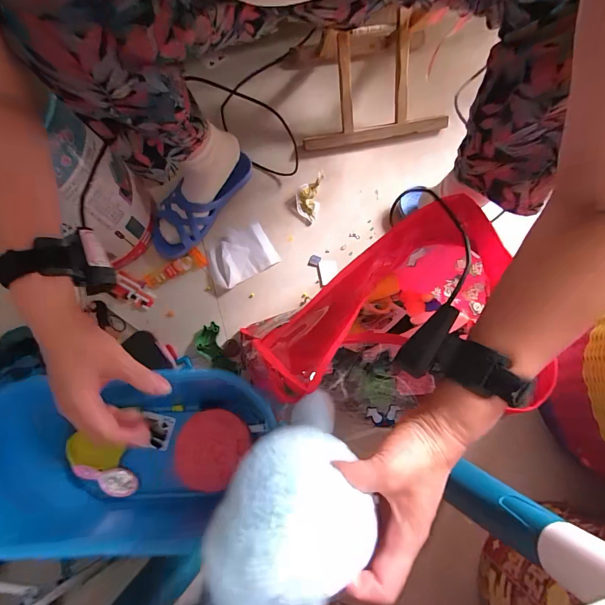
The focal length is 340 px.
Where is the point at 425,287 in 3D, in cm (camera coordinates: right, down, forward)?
(19.5, -2.3, 54.0)

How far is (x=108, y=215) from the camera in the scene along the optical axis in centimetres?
56.4

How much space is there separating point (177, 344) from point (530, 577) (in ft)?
2.059

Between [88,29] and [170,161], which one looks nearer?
[88,29]

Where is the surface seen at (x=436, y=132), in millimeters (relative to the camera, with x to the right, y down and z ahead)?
(289, -366, 738)

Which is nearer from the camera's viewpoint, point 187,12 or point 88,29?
point 88,29

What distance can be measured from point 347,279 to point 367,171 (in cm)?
42.6

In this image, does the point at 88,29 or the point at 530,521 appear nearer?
the point at 88,29

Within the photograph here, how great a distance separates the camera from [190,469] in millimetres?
539

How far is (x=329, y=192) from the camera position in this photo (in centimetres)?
71.4

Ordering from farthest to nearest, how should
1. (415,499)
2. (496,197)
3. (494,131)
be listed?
1. (496,197)
2. (494,131)
3. (415,499)

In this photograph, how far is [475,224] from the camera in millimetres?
408

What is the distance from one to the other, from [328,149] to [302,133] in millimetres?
78

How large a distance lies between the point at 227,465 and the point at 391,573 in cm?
35.1

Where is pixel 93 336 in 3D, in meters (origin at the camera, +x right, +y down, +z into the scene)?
(-0.201, 0.032, 0.329)

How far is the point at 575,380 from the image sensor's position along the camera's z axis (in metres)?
0.461

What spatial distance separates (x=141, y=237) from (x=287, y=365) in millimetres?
473

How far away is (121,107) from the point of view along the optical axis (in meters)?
0.331

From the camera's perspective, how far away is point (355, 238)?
68.9cm

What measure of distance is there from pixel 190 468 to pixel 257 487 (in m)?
0.364

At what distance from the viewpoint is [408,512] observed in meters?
0.254

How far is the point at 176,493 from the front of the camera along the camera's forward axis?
57.1 centimetres

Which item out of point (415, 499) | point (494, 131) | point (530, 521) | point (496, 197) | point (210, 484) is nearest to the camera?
point (415, 499)
